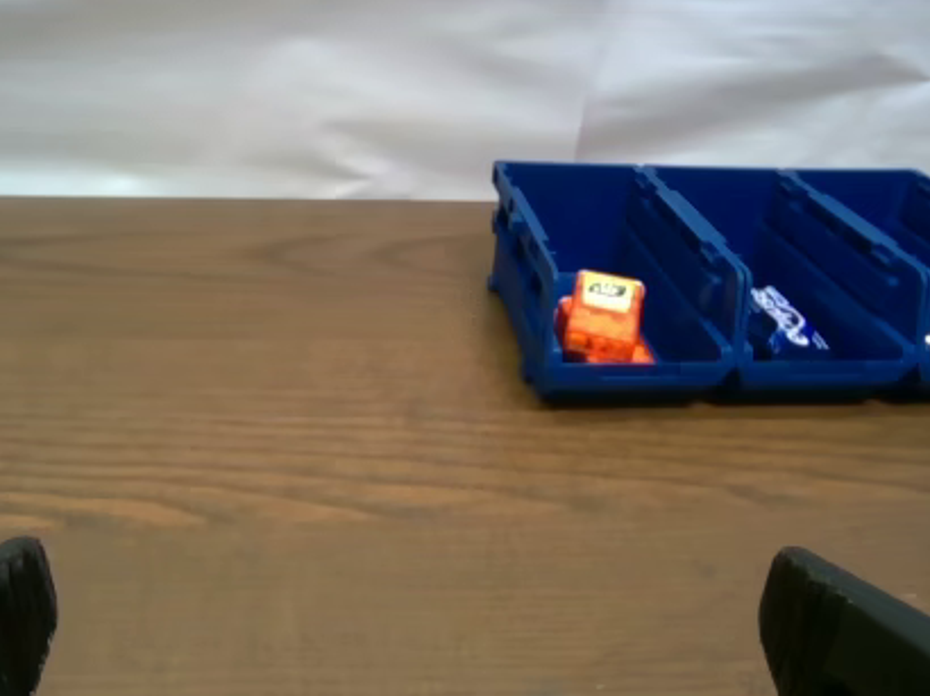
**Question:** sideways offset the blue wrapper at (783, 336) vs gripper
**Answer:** Right by 0.196 m

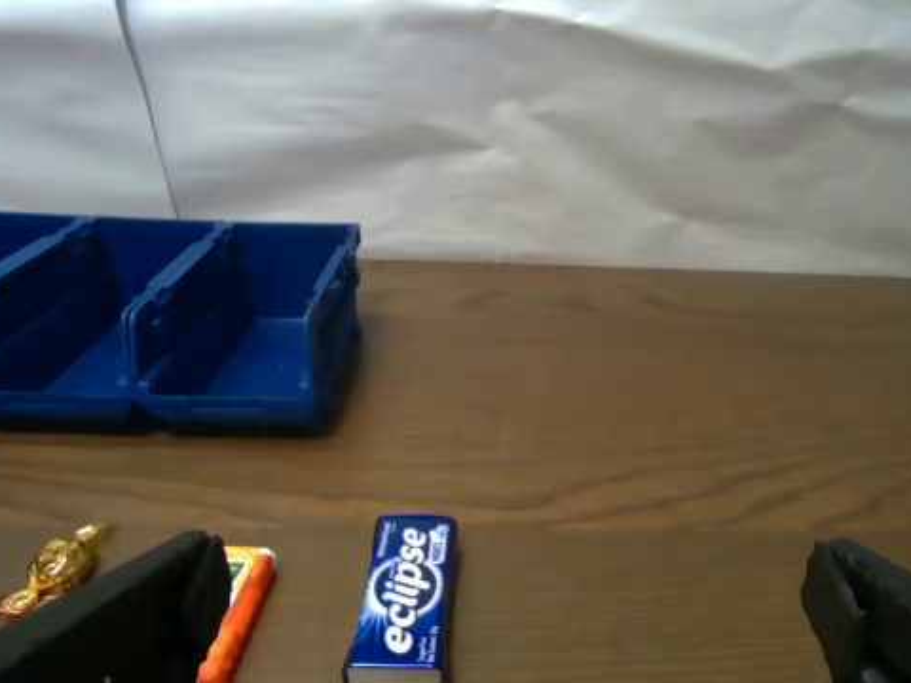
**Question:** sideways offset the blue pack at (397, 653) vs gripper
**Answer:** Left by 0.049 m

